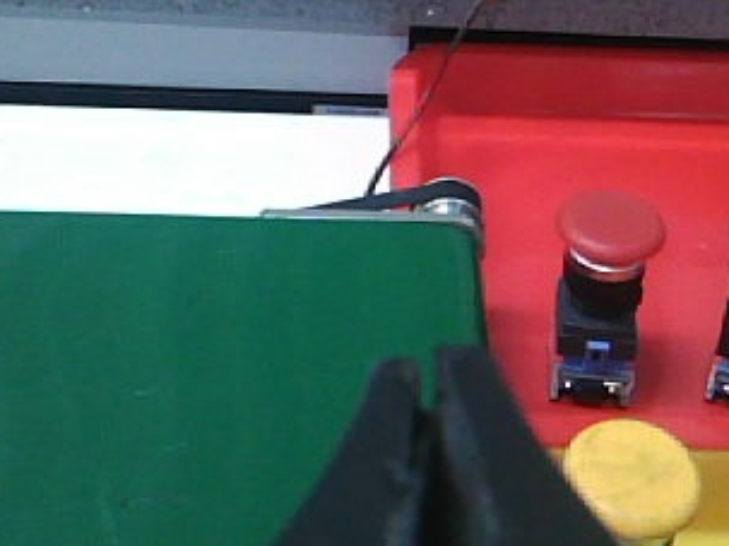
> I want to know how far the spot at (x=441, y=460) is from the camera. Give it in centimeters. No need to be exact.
~10cm
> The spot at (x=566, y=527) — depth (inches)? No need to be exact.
~3in
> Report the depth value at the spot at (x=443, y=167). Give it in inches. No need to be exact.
~22in
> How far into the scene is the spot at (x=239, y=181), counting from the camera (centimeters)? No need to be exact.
~56cm
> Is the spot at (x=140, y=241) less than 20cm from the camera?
no
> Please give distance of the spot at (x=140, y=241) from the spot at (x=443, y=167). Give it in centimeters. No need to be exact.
~20cm
